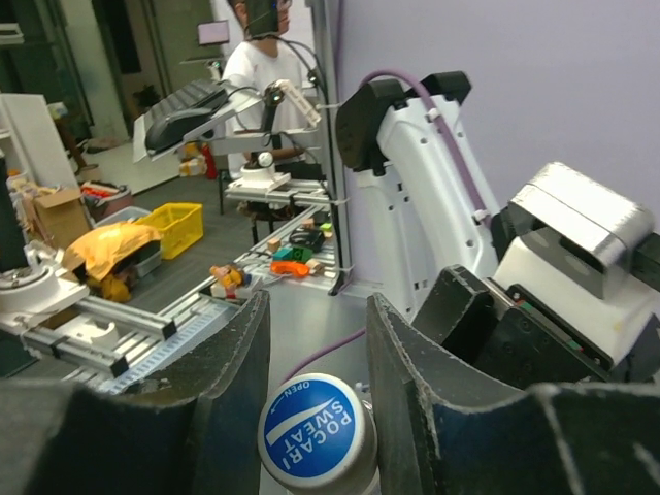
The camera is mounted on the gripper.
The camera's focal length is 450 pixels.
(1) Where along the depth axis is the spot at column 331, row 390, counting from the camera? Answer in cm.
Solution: 11.5
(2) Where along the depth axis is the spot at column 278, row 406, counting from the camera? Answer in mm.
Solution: 115
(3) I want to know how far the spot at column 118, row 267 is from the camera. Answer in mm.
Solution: 2565
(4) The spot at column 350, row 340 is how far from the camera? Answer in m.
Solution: 0.724
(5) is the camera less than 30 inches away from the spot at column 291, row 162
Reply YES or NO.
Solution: NO
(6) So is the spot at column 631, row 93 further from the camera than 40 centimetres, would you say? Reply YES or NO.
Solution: YES
